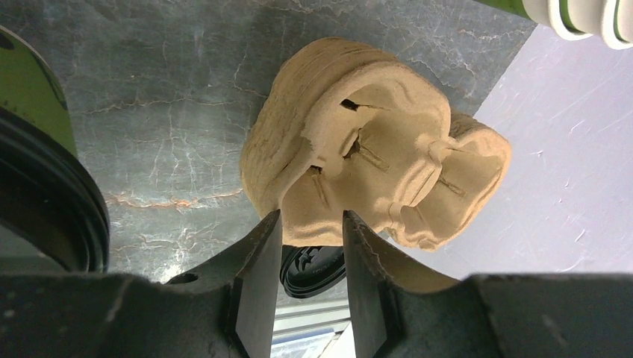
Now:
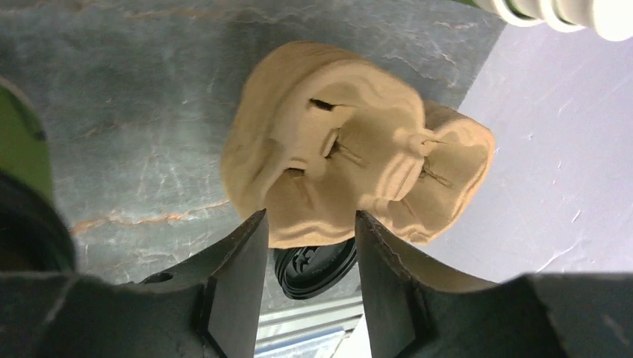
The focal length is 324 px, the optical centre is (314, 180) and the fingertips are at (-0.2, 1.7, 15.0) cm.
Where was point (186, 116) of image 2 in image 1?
[209, 100]
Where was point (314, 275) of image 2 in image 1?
[314, 274]
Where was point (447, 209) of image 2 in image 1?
[456, 217]
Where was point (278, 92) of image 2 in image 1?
[312, 89]
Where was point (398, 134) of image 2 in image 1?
[420, 140]
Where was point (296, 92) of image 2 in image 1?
[332, 91]
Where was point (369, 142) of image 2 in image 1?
[390, 145]
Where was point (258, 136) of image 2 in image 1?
[287, 133]
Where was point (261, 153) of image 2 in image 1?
[289, 150]
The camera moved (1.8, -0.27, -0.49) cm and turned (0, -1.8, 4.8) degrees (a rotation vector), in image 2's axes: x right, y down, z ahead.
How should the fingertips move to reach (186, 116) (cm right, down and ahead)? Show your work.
Same point in image 1: (209, 100)
Lens distortion: small
Without the rotation = (209, 100) rotated by (0, 1.8, -4.8) degrees = (214, 109)
Shift in x = 214 - 186 = 28 px
Pixels from centre = 214 - 314 = -100 px
Depth = (focal length × move right - pixels from centre × move ahead) / shift = (324 × 1.8 - (-100) × (-0.49)) / 28 = (583.2 - 49) / 28 = 534.2 / 28 = 19.1 cm
Right of the camera = (x - centre x) × depth / focal length = (186 - 314) × 19.1 / 324 = -7.5 cm
Down from the camera = (y - centre y) × depth / focal length = (116 - 180) × 19.1 / 324 = -3.8 cm
Offset = (right, down, depth) - fingertips = (-7.5, -3.8, 19.1) - (-0.2, 1.7, 15.0) = (-7.3, -5.5, 4.1) cm
Between the fingers? no
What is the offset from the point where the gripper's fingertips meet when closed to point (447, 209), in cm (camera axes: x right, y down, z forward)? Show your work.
Same point in image 1: (456, 217)
Lens distortion: small
Without the rotation = (456, 217) rotated by (0, 1.8, -4.8) degrees = (471, 205)
Shift in x = 471 - 447 = 24 px
Pixels from centre = 471 - 314 = 157 px
Depth = (focal length × move right - pixels from centre × move ahead) / shift = (324 × 1.8 - 157 × (-0.49)) / 24 = (583.2 - (-76.93)) / 24 = 660.13 / 24 = 27.5 cm
Right of the camera = (x - centre x) × depth / focal length = (447 - 314) × 27.5 / 324 = 11.3 cm
Down from the camera = (y - centre y) × depth / focal length = (209 - 180) × 27.5 / 324 = 2.5 cm
Offset = (right, down, depth) - fingertips = (11.3, 2.5, 27.5) - (-0.2, 1.7, 15.0) = (11.5, 0.8, 12.5) cm
Between the fingers? no
